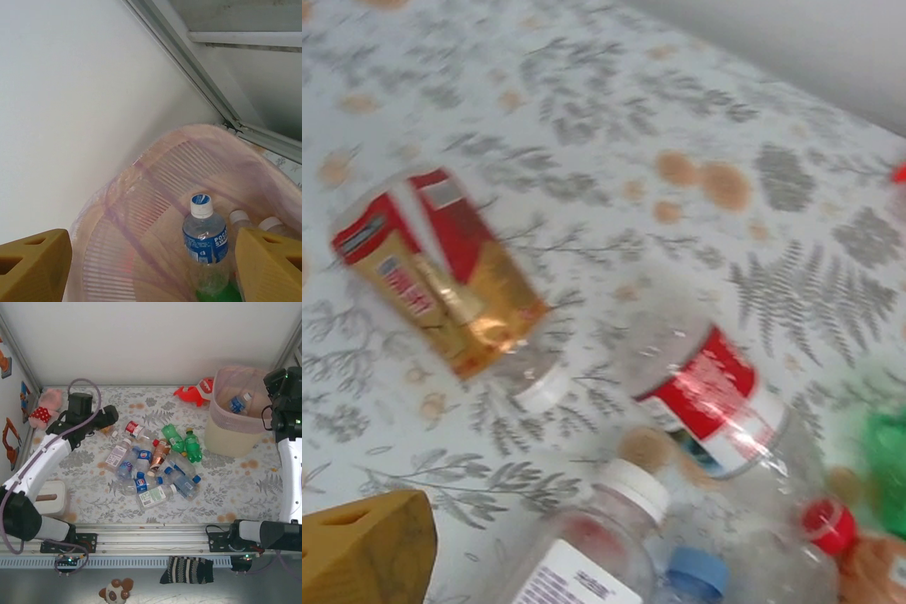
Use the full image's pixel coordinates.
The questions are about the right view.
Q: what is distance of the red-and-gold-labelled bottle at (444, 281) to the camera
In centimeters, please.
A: 24.7
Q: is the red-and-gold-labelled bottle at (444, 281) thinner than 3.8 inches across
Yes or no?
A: Yes.
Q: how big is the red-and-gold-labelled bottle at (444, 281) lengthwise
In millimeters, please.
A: 131
